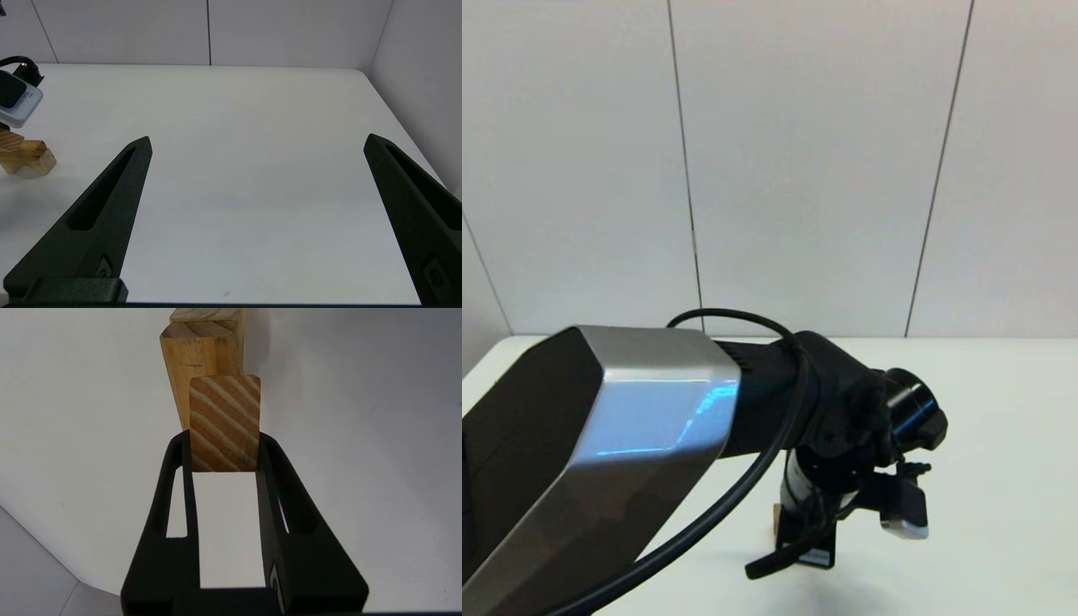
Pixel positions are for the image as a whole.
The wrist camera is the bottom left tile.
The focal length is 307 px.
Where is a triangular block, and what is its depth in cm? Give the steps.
Position in the image: (224, 422)
Edge pixels: (224, 375), (224, 471)
Size in pixels = 471 - 375 = 96 px
Physical size ~ 3.4 cm
Depth = focal length * physical size / size in pixels = 307 * 3.4 / 96 = 10.9 cm
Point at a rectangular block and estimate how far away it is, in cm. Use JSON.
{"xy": [191, 359], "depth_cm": 12.1}
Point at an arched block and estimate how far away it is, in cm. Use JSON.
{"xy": [210, 308], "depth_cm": 13.0}
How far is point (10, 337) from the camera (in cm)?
20.7
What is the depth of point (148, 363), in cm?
18.6
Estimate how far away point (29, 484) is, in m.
0.386
